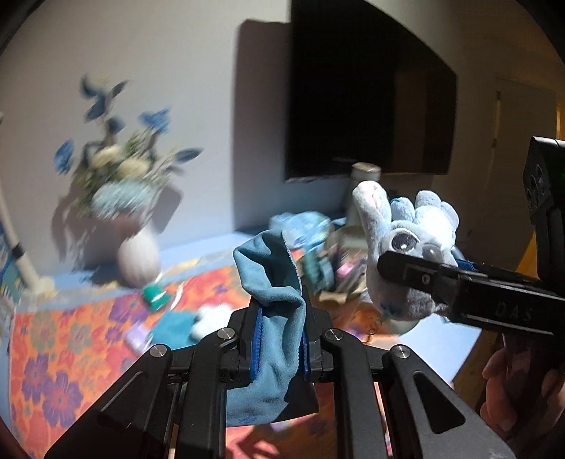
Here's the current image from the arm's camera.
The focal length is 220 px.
The estimated depth of the surface at column 175, row 153 from the camera is 400 millimetres.
Comparing the surface at column 259, row 280 and the surface at column 177, row 298, the more distant object is the surface at column 177, row 298.
Of the surface at column 142, row 166 and the surface at column 272, row 259, the camera is farther from the surface at column 142, row 166.
Measured from the camera, the closer of the surface at column 137, row 168 and the surface at column 205, row 51 is the surface at column 137, row 168.
